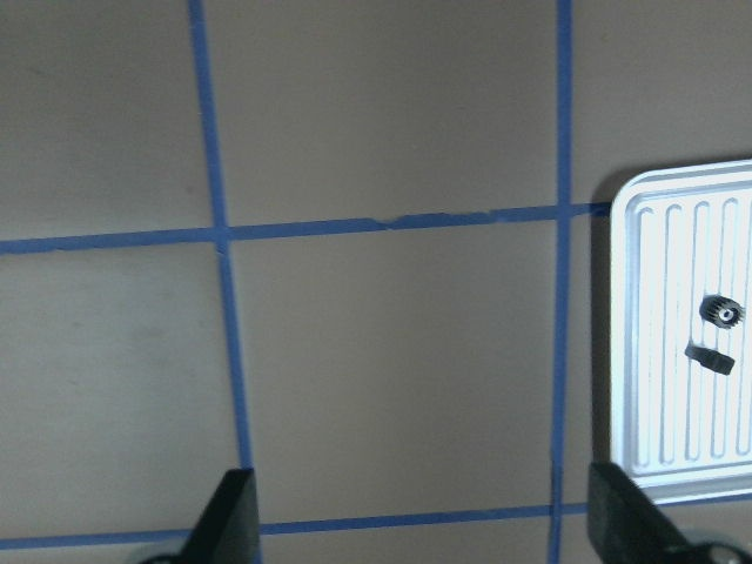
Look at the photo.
(1) Along the approach direction, how far is the ribbed silver tray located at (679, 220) past the fingertips? Roughly is fine.
Solution: It's 24cm.
(2) Along the approach direction, how far is the small dark toothed bearing gear located at (719, 310) past the fingertips? Roughly is fine.
Solution: It's 24cm.
(3) Operator here: in the gripper camera, should I jog up or down to aim at the small dark toothed bearing gear located at (719, 310)?
Solution: Move the hand up.
(4) To have my jaws aim straight at the ribbed silver tray, which way in my camera view: up or down?
Solution: Up, as the camera sees it.
